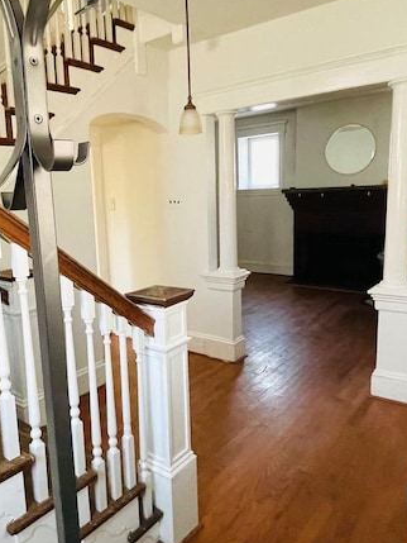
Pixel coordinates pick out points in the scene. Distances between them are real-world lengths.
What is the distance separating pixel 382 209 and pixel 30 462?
5176 mm

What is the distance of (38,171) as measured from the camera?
24.6 inches

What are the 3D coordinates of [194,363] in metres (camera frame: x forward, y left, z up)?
(3.66, 0.10, -0.77)

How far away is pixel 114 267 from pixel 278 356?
2.09 meters

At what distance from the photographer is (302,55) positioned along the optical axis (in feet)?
9.90

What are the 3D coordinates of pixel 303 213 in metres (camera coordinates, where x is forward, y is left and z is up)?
(6.14, -1.34, 0.80)

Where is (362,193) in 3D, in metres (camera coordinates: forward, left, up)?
(5.57, -1.90, 0.96)

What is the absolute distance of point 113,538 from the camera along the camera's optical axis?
63.2 inches

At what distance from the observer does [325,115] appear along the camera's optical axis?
610cm

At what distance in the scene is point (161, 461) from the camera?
67.0 inches

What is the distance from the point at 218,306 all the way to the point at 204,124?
4.94ft

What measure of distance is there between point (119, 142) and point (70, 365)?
3.50 m

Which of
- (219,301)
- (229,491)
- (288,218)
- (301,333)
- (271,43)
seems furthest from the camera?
(288,218)

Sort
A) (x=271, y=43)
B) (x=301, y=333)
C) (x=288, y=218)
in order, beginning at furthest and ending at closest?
(x=288, y=218), (x=301, y=333), (x=271, y=43)

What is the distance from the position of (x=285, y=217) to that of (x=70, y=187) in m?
4.37

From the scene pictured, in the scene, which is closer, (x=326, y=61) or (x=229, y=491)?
(x=229, y=491)

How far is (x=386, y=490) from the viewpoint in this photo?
2.17 m

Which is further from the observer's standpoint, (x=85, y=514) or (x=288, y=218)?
(x=288, y=218)

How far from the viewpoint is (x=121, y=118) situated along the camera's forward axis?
3.57 meters

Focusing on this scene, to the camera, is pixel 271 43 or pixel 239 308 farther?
pixel 239 308

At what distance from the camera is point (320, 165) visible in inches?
246

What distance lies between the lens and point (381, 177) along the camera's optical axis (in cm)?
584

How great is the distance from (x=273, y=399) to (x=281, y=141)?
456 centimetres
